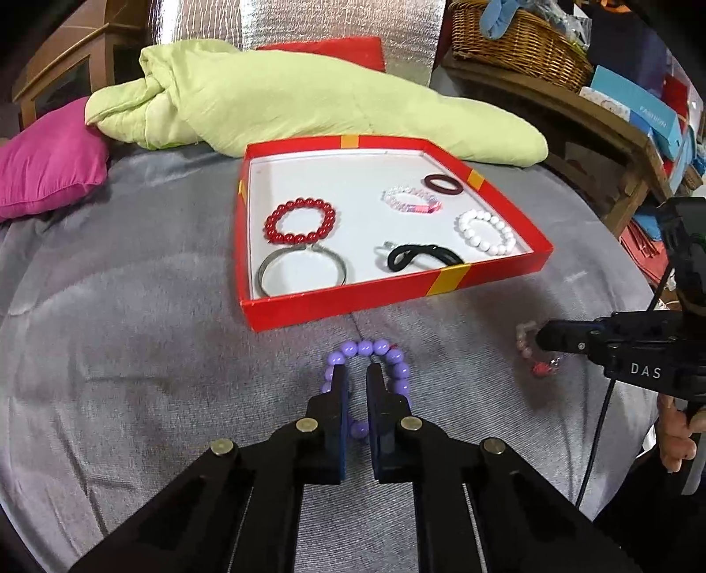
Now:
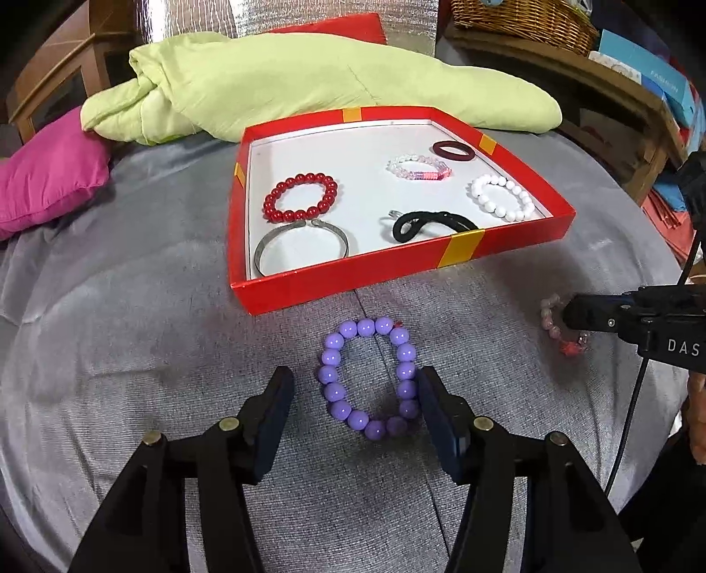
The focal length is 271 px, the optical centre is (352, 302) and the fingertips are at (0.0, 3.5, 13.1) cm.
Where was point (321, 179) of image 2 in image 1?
[320, 205]
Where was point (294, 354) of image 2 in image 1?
[296, 369]
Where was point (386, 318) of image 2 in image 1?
[384, 340]
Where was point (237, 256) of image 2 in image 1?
[241, 274]
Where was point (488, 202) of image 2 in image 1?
[473, 237]
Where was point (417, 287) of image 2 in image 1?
[407, 313]
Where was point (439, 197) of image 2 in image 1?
[428, 229]
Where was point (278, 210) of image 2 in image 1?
[279, 232]
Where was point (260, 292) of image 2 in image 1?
[265, 310]
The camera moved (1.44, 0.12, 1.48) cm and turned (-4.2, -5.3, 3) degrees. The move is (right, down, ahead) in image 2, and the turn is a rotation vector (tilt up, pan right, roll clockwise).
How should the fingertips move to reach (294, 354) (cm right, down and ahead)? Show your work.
Same point in image 1: (296, 369)
Lens distortion: small
With the camera's turn undone = (296, 369) rotated by (4.2, 5.3, -3) degrees = (325, 350)
Shift in x = 325 - 294 = 31 px
Pixels from centre = 325 - 352 = -27 px
Depth = (focal length × move right - pixels from centre × move ahead) / shift = (271 × 1.44 - (-27) × 1.48) / 31 = (390.24 - (-39.96)) / 31 = 430.2 / 31 = 13.9 cm
Right of the camera = (x - centre x) × depth / focal length = (294 - 352) × 13.9 / 271 = -3.0 cm
Down from the camera = (y - centre y) × depth / focal length = (354 - 302) × 13.9 / 271 = 2.7 cm
Offset = (right, down, depth) - fingertips = (-3.0, 2.7, 13.9) - (0.0, 3.5, 13.1) = (-3.0, -0.8, 0.8) cm
Between the fingers? maybe
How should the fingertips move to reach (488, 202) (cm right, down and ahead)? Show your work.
Same point in image 1: (473, 237)
Lens distortion: too large to triangulate
Estimated depth ≈ 19.0 cm
Right of the camera ≈ 11.0 cm
Down from the camera ≈ -8.1 cm
Offset = (right, down, depth) - fingertips = (11.0, -8.1, 19.0) - (0.0, 3.5, 13.1) = (11.0, -11.6, 5.9) cm
Between the fingers? no
